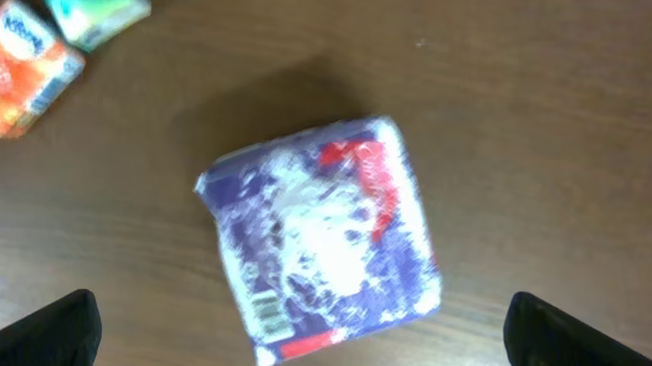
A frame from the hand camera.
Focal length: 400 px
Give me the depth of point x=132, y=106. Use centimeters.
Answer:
26.9 cm
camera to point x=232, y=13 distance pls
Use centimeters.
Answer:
26.7 cm
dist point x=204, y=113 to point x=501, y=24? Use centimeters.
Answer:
21.5 cm
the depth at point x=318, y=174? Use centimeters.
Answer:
22.3 cm
